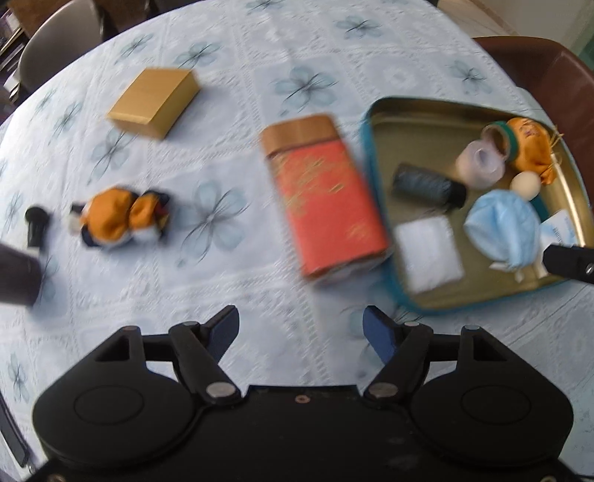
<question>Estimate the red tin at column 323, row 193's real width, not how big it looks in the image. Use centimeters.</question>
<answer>That'd be about 6.0 centimeters.</answer>
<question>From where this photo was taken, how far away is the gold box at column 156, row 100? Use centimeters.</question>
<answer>Roughly 25.0 centimeters from the viewpoint.</answer>
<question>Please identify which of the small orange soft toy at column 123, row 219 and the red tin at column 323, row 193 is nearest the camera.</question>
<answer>The nearer one is the red tin.</answer>
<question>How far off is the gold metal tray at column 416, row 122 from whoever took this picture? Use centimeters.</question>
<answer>Maybe 26.9 centimeters.</answer>
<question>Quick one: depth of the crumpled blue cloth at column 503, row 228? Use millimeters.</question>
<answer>Looks like 211 millimeters.</answer>
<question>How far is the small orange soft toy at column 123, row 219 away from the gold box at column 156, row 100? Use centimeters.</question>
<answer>14.3 centimeters or so.</answer>
